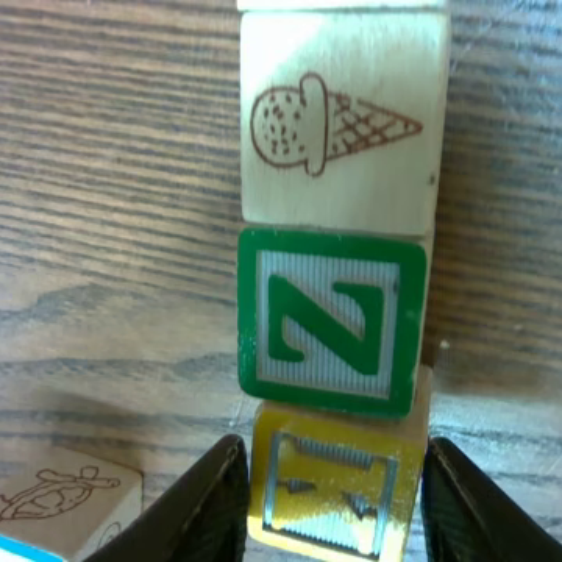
What gripper opening do I need for the green block at column 331, row 288?
1) 2.9 centimeters
2) 4.2 centimeters
1
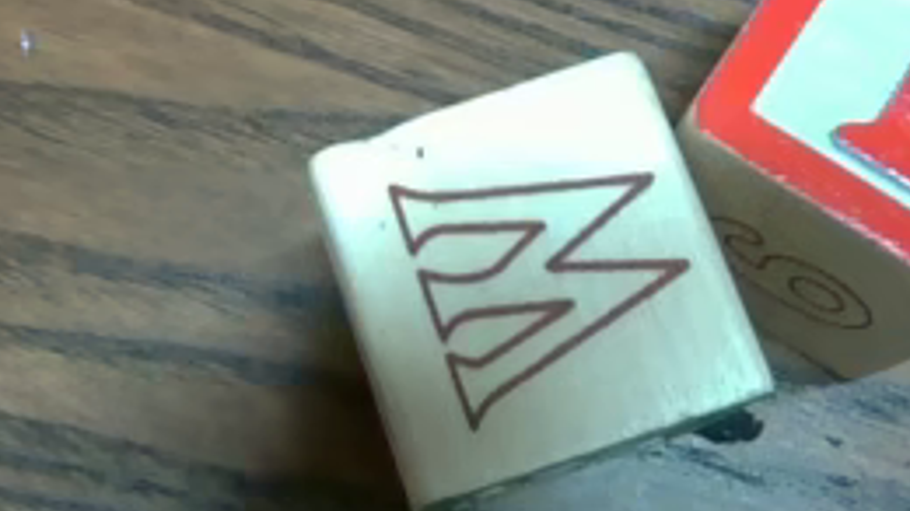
What gripper opening do I need for the white block at column 554, row 337?
1) 1.0 centimeters
2) 4.8 centimeters
3) 2.9 centimeters
4) 1.7 centimeters
3
